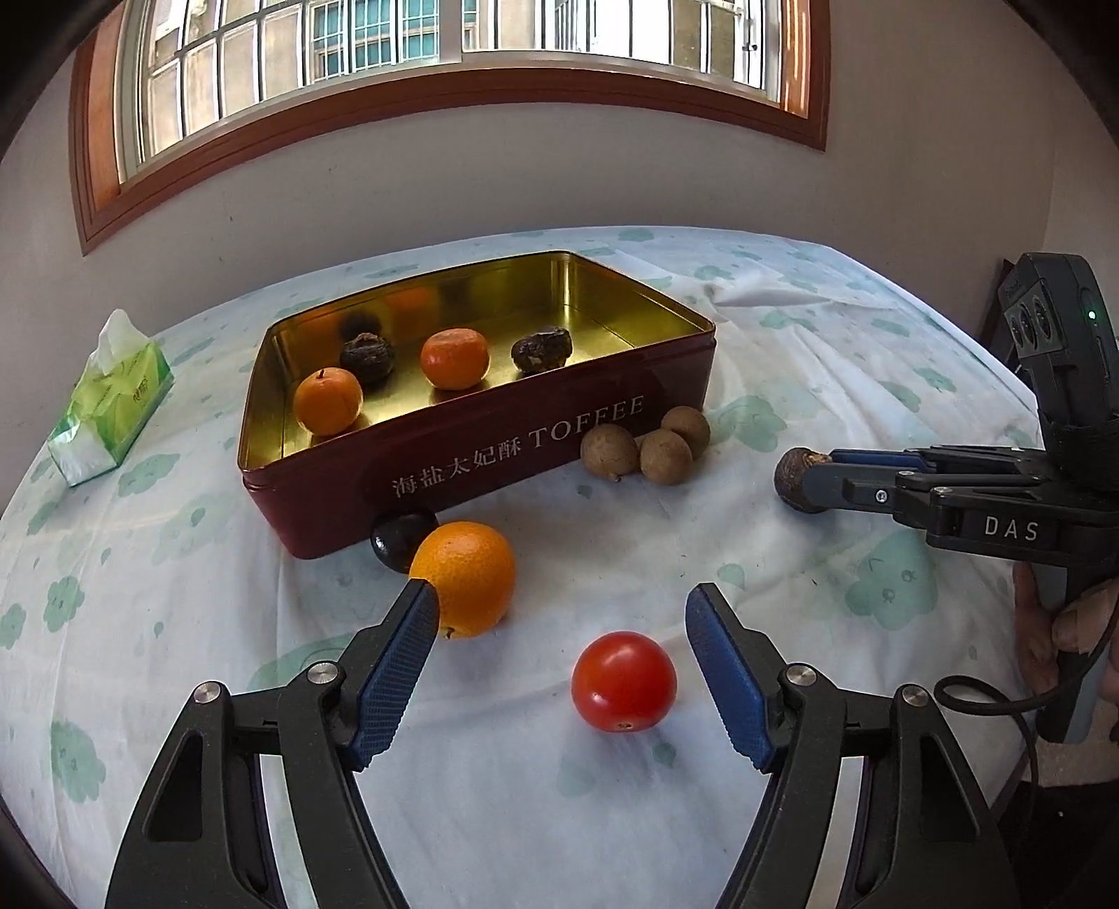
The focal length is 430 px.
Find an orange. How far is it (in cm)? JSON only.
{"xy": [468, 563], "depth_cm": 13.0}
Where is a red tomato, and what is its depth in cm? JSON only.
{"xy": [623, 680], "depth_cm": 10.5}
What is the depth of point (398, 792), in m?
0.099
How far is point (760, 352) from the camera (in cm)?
29.3
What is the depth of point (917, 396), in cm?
26.6
